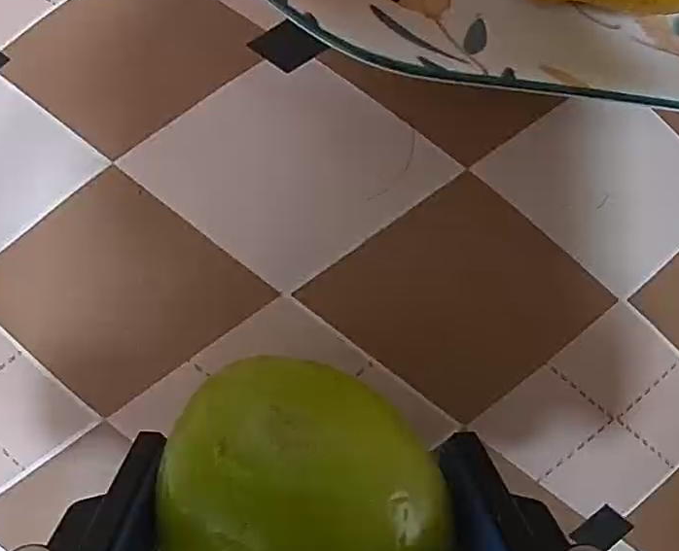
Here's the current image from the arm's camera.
How far back from the lens is the green citrus fruit at column 304, row 518 in cm? 8.3
Need depth of the spot at pixel column 112, row 492 from the camera. Answer in cm. 9.0
How much distance separates the camera from the spot at pixel column 166, row 528 in cm? 8.9
Taking the spot at pixel column 358, row 518 as the reference, how far behind it is the spot at pixel column 360, row 328 in depth in cm? 4.9
Is the floral plate at column 425, row 16 at less than 7.1 centimeters from the camera? Reply YES or NO. NO.
Please tell me the depth of the spot at pixel column 211, row 286 as seen from the camera. Answer in cm. 13.2
does the camera sit more than 20 centimeters from the spot at pixel column 446, row 398
Reply YES or NO. NO.
Is the spot at pixel column 227, row 28 more than 6 centimeters from where the picture was taken? Reply YES or NO. YES.
